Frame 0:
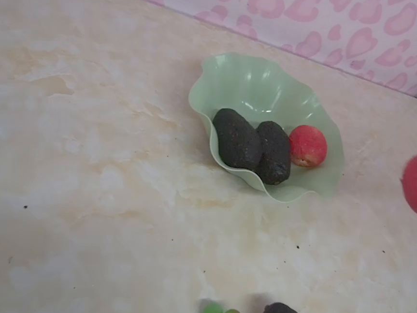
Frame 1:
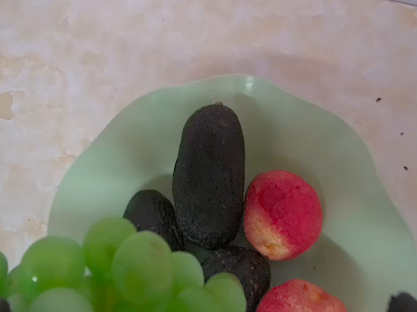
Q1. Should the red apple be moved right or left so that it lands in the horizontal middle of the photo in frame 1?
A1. Left

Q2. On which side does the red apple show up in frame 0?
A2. Right

